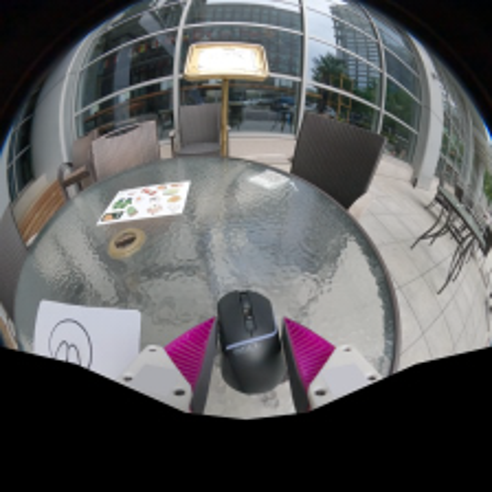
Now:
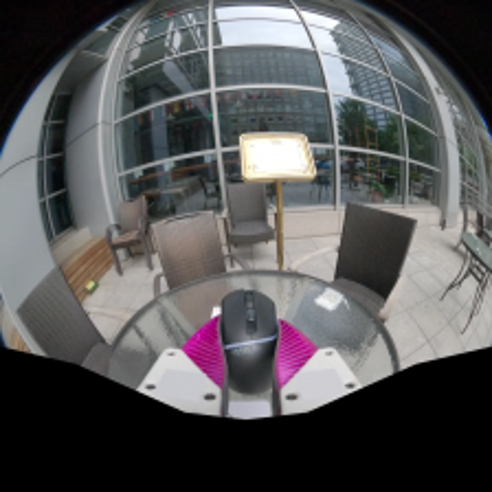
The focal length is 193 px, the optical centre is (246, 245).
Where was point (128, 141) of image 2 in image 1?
[89, 82]
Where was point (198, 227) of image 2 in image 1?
[138, 138]
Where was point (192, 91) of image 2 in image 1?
[159, 30]
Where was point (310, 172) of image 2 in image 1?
[262, 73]
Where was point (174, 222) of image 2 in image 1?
[114, 136]
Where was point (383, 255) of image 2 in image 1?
[345, 169]
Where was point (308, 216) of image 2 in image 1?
[266, 143]
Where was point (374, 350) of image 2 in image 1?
[342, 245]
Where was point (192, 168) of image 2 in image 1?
[147, 96]
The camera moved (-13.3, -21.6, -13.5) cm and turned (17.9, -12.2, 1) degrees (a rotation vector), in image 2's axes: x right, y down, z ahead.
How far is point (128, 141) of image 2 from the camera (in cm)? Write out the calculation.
Match in image 1: (89, 82)
Lens distortion: too large to triangulate
Estimated depth ≈ 250.0 cm
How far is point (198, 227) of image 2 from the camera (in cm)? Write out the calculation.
Match in image 1: (138, 138)
Lens distortion: too large to triangulate
Estimated depth ≈ 143.1 cm
